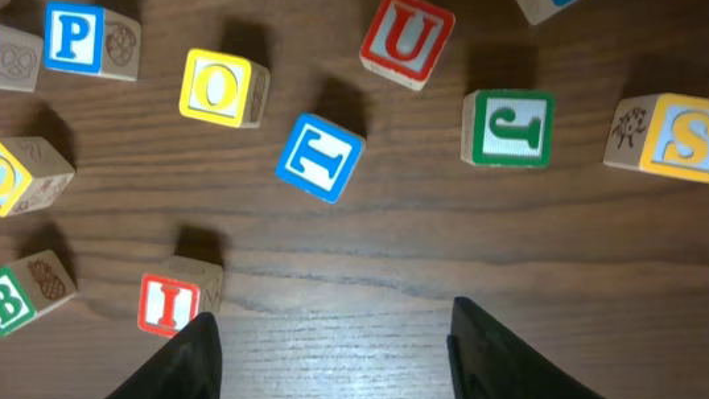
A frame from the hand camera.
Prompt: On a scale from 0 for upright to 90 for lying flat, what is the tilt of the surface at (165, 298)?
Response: 90°

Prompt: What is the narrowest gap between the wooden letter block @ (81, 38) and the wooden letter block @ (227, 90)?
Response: 39 mm

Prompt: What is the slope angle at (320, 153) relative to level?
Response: 1°

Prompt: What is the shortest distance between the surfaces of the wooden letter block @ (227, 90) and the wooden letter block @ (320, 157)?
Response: 20 mm

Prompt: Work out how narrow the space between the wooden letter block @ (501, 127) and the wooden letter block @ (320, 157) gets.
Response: 42 mm

